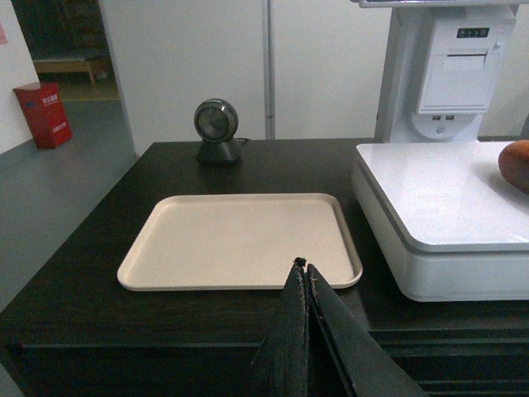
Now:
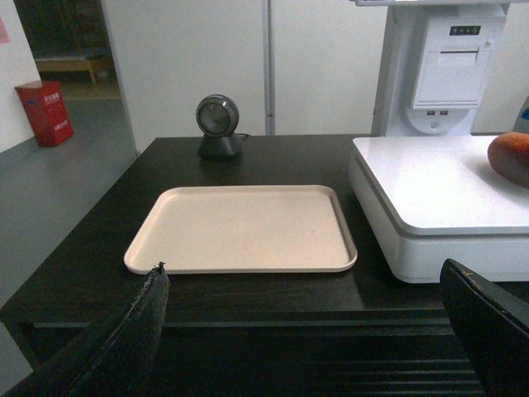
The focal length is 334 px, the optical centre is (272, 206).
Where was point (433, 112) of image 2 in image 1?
[439, 117]
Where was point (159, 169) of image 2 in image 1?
[156, 175]
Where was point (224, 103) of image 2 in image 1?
[223, 108]
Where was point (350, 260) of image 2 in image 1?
[354, 275]
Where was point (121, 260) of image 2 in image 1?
[115, 275]
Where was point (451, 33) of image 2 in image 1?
[459, 35]
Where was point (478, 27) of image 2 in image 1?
[486, 29]
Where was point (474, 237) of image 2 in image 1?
[487, 254]
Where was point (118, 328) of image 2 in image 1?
on the gripper
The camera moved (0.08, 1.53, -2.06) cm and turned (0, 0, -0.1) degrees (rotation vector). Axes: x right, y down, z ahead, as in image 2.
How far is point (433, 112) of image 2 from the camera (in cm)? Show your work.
Match in image 1: (439, 117)
Lens distortion: small
Without the rotation = (439, 117) rotated by (0, 0, 0.1) degrees = (439, 117)
Disparity in x = 439 - 433 = 6 px, too small to triangulate
Depth by eye ≈ 61.6 cm
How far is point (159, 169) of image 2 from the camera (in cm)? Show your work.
Match in image 1: (156, 175)
Lens distortion: small
Without the rotation = (156, 175) rotated by (0, 0, 0.1) degrees = (156, 175)
Disparity in y = 175 - 169 = 6 px, too small to triangulate
Depth by eye ≈ 69.8 cm
